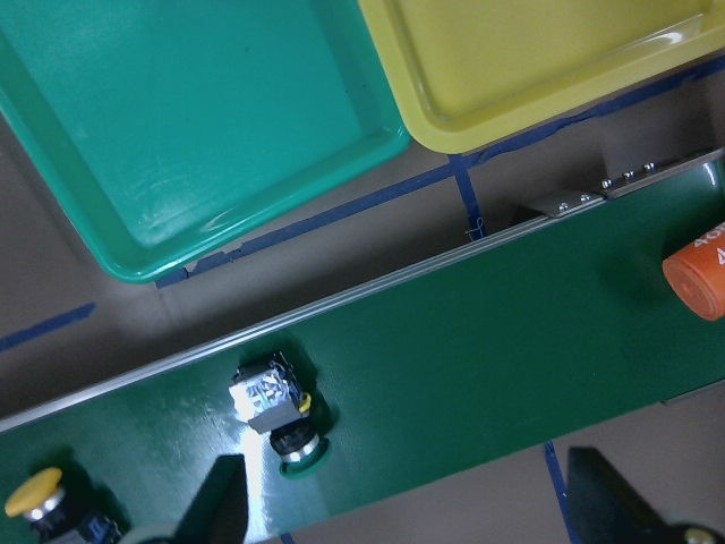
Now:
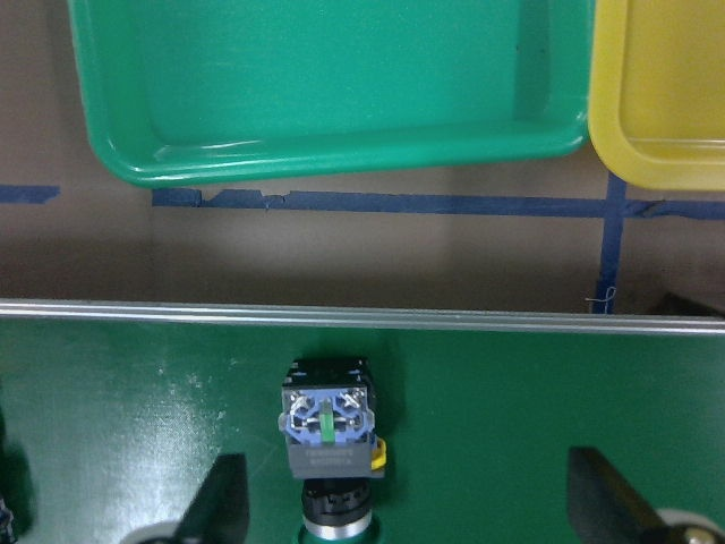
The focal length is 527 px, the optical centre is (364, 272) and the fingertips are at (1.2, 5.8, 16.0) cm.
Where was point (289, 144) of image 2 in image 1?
[226, 216]
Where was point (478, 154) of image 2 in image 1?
[347, 175]
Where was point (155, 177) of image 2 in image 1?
[152, 272]
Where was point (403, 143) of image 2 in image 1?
[297, 187]
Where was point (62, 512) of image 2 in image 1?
[144, 511]
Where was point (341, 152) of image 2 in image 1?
[258, 211]
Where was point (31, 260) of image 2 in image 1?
[93, 356]
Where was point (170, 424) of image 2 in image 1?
[183, 433]
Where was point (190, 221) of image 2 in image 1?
[186, 289]
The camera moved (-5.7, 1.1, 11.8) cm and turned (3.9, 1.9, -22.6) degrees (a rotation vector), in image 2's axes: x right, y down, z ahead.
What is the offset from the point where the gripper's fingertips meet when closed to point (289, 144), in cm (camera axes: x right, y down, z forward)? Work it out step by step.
In image 1: (226, 216)
Lens distortion: small
With the camera's turn undone = (226, 216) rotated by (-3.9, -1.9, 22.6) degrees = (234, 199)
Disparity in x = 234 − 289 = -55 px
Pixels from centre = 234 − 364 = -130 px
Depth = (focal length × move right − pixels from centre × move ahead) / disparity = (527 × (-5.7) − (-130) × 11.8) / (-55) = (-3003.9 − (-1534)) / (-55) = -1469.9 / (-55) = 26.7 cm
Right of the camera = (x − centre x) × depth / focal length = (289 − 364) × 26.7 / 527 = -3.8 cm
Down from the camera = (y − centre y) × depth / focal length = (144 − 272) × 26.7 / 527 = -6.5 cm
Offset = (right, down, depth) − fingertips = (-3.8, -6.5, 26.7) − (1.2, 5.8, 16.0) = (-5.0, -12.3, 10.7) cm
Between the fingers? no
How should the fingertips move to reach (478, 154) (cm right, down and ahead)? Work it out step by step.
In image 1: (347, 175)
Lens distortion: small
With the camera's turn undone = (347, 175) rotated by (-3.9, -1.9, 22.6) degrees = (361, 208)
Disparity in x = 361 − 478 = -117 px
Pixels from centre = 361 − 364 = -3 px
Depth = (focal length × move right − pixels from centre × move ahead) / disparity = (527 × (-5.7) − (-3) × 11.8) / (-117) = (-3003.9 − (-35.4)) / (-117) = -2968.5 / (-117) = 25.4 cm
Right of the camera = (x − centre x) × depth / focal length = (478 − 364) × 25.4 / 527 = 5.5 cm
Down from the camera = (y − centre y) × depth / focal length = (154 − 272) × 25.4 / 527 = -5.7 cm
Offset = (right, down, depth) − fingertips = (5.5, -5.7, 25.4) − (1.2, 5.8, 16.0) = (4.3, -11.5, 9.4) cm
Between the fingers? no
